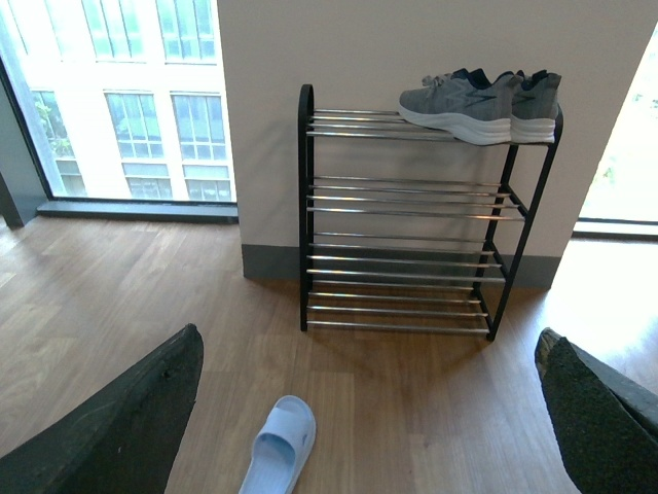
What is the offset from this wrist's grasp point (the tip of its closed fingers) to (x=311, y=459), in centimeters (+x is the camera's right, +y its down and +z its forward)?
(-4.0, 33.8, 60.9)

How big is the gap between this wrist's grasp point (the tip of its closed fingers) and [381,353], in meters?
0.834

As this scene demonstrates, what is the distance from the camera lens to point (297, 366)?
2.857ft

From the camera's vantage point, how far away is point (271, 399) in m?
0.804

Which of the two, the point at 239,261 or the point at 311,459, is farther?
the point at 239,261

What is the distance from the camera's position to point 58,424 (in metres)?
0.067

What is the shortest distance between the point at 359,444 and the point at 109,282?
0.810 meters

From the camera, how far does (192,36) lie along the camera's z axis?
1336mm

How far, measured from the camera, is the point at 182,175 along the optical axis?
157.4 centimetres

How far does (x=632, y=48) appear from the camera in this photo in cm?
80.8

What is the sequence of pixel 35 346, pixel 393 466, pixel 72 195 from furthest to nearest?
pixel 72 195
pixel 35 346
pixel 393 466

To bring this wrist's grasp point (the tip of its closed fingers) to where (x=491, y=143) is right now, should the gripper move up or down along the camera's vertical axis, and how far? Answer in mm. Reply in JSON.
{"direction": "up", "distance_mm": 188}

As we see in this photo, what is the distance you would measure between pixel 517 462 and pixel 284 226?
0.724 metres

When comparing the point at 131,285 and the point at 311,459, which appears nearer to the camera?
the point at 311,459

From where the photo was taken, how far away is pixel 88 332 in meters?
0.958

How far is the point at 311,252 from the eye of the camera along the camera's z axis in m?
1.089

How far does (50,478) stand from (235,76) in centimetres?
91.3

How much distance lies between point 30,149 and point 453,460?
5.255ft

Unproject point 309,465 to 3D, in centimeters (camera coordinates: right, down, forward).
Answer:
(-3.2, 36.6, 70.3)

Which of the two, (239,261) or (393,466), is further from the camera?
(239,261)

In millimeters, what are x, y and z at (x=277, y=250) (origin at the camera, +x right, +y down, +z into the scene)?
(-139, -6, 1110)

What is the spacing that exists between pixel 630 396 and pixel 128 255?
134.5 cm

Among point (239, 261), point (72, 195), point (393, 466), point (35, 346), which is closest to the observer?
point (393, 466)

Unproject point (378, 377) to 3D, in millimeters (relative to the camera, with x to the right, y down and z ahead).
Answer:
(104, 258, 852)

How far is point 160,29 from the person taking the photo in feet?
4.355

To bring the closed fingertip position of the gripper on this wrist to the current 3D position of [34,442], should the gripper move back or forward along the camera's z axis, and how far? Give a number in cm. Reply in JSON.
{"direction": "back", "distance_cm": 3.8}

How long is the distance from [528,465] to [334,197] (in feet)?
2.212
